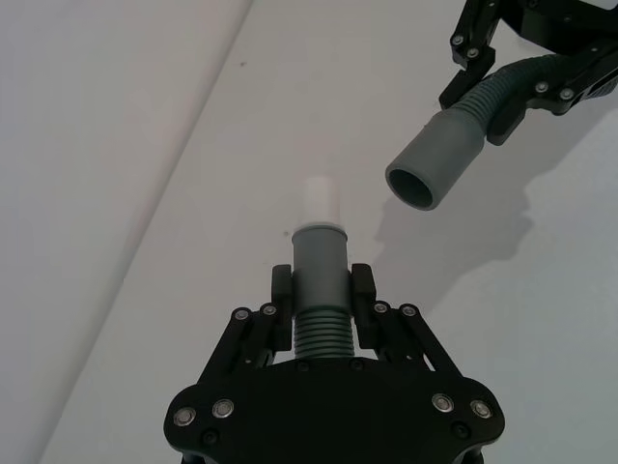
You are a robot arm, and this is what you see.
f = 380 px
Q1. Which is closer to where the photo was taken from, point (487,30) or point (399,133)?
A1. Point (487,30) is nearer the lens.

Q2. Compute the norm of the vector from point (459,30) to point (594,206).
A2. About 15.8 cm, straight-line.

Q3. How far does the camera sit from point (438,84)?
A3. About 34.4 cm.

